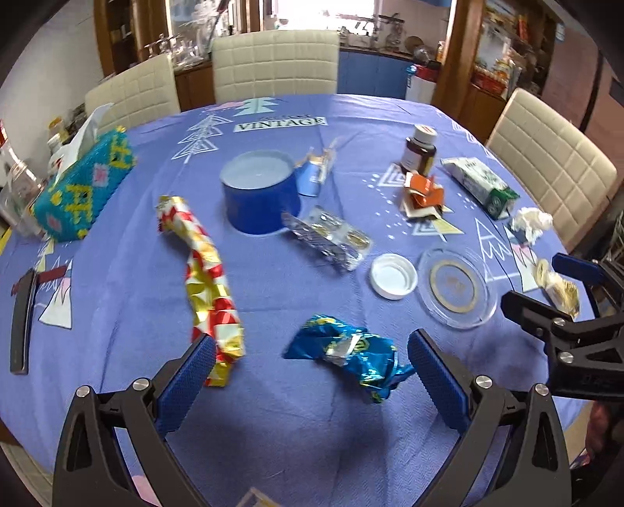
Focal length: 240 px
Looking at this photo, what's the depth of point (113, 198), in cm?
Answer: Somewhere near 27.1 cm.
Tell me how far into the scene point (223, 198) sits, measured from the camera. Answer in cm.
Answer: It's 25.7 cm away.
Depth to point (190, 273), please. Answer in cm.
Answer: About 16.5 cm from the camera.
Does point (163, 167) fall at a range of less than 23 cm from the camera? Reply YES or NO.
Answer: NO
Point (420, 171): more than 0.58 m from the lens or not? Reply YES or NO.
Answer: NO
